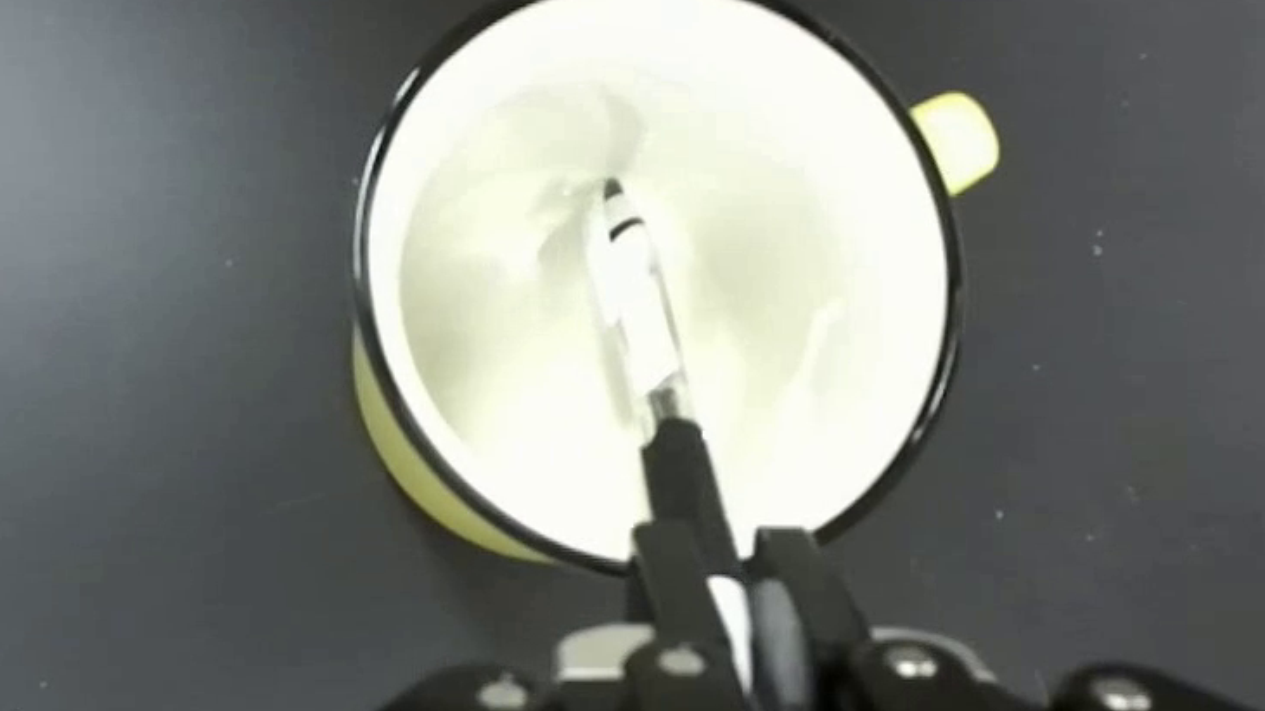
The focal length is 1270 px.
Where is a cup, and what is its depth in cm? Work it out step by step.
Position in the image: (660, 80)
Edge pixels: (356, 210), (955, 339)
Span in pixels = sqrt((955 - 356)^2 + (339 - 210)^2) = 613 px
Actual span: about 9.4 cm
Distance = focal length * actual span / span in pixels = 1270 * 9.4 / 613 = 19.5 cm
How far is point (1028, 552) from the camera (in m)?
0.294
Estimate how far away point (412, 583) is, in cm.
26.8
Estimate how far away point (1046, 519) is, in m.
0.296
